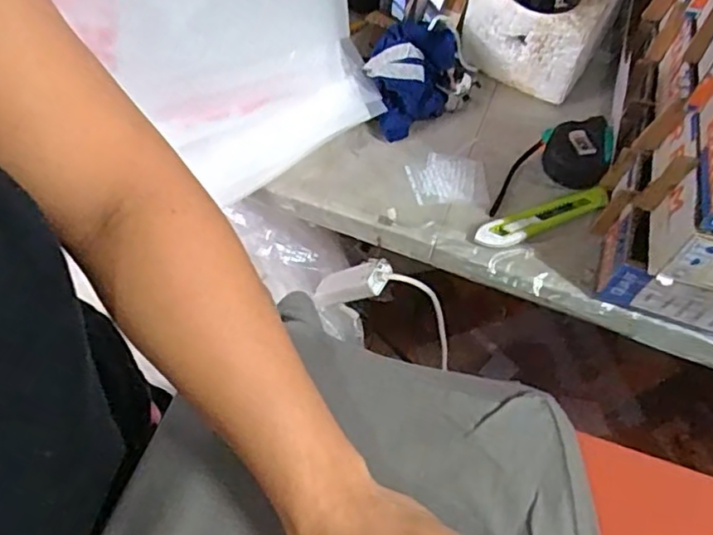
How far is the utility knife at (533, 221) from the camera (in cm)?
65.9
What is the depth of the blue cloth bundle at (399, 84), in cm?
72.7
